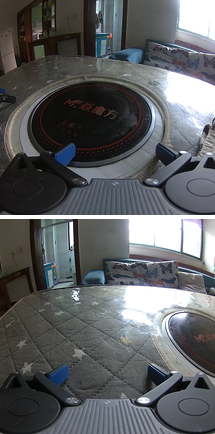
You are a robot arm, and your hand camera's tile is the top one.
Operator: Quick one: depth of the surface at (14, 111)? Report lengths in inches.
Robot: 9.0 inches
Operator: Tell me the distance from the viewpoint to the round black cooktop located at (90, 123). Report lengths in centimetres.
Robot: 18.3 centimetres
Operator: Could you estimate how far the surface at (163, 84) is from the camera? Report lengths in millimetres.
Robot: 336 millimetres
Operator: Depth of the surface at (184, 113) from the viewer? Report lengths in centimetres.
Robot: 22.2 centimetres
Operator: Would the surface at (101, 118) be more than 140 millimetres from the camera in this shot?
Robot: yes
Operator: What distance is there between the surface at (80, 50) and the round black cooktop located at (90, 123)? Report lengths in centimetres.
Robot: 268.0 centimetres
